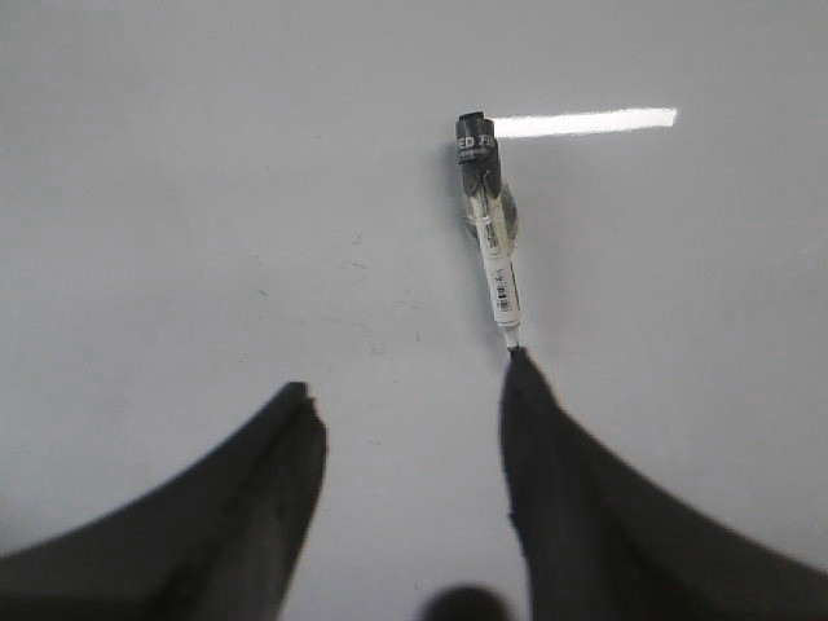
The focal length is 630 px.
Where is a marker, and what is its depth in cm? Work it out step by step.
Location: (484, 188)
Edge pixels: (475, 234), (515, 226)
Size in pixels = sqrt((515 - 475)^2 + (234 - 226)^2) = 41 px
True size ≈ 2.2 cm
Depth = focal length * true size / size in pixels = 630 * 2.2 / 41 = 33.8 cm
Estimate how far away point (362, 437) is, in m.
0.380
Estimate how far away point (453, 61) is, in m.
0.337
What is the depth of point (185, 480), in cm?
8.5
